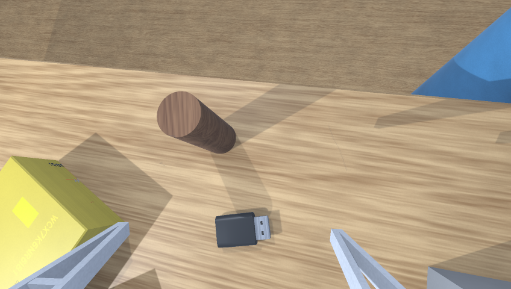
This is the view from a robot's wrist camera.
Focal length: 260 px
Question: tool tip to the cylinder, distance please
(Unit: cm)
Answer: 5.3cm.

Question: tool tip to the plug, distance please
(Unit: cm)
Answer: 7.4cm.

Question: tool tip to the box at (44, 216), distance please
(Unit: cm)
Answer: 14.0cm.

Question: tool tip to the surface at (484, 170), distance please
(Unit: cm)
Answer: 15.5cm.

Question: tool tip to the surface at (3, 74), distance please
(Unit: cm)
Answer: 27.3cm.

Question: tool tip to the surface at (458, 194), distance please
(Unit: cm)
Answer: 14.1cm.

